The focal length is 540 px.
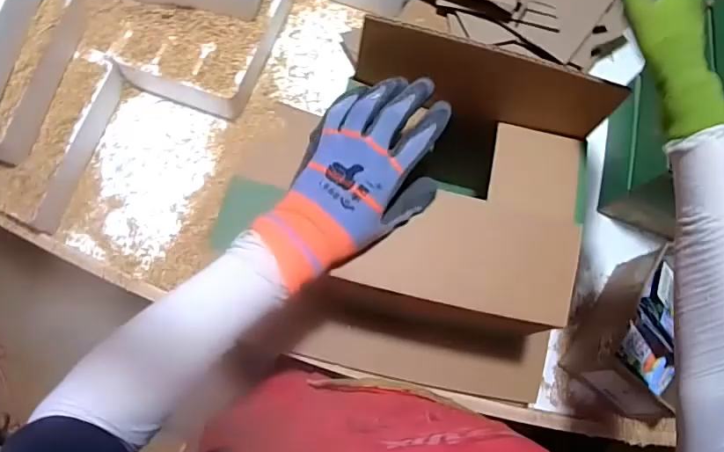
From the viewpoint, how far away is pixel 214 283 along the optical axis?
38.3 centimetres

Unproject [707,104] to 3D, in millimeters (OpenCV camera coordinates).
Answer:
(250, -73, 321)

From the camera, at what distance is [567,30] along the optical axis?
2.228 ft

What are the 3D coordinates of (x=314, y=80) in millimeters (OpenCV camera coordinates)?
(-65, -201, 727)

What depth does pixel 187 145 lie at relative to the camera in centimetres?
68.6

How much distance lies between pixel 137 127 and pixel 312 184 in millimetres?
389

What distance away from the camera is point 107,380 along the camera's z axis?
12.87 inches

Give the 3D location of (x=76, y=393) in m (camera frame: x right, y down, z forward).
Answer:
(-0.184, 0.121, 0.312)

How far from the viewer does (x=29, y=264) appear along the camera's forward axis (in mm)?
1637

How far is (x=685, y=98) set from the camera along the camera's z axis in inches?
12.73

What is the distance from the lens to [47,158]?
1.913 feet

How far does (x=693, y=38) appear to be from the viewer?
1.074ft

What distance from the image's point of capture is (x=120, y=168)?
668 mm
